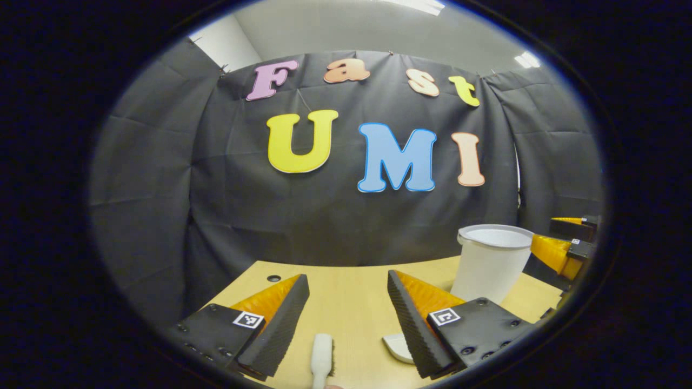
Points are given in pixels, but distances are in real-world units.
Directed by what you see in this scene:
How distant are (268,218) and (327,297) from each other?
34.3 cm

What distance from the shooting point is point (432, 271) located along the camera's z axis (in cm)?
46.5

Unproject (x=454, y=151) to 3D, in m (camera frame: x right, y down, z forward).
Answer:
(0.380, -0.179, 0.495)

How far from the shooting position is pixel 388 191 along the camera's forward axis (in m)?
0.51

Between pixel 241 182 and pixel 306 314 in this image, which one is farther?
pixel 241 182

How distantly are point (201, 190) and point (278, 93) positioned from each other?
537 mm

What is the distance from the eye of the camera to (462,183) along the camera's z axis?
50.1 centimetres

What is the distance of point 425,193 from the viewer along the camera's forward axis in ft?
1.69

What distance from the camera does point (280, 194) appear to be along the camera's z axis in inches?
20.73

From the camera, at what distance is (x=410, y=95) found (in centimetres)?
49.0

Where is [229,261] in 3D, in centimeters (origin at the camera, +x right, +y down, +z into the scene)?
(-47.2, 30.3, 52.9)

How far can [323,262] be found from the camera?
0.53 m

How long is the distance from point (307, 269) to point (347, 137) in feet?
1.64

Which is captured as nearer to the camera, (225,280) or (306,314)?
(306,314)

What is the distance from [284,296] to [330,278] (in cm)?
42.0

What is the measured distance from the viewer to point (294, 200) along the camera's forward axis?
53.0cm

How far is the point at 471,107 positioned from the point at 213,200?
1108mm

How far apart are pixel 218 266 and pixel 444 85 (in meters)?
1.28

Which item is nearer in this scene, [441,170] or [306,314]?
[306,314]

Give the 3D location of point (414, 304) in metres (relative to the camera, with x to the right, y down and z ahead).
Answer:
(0.039, 0.070, 0.073)

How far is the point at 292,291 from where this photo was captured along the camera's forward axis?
0.10 meters
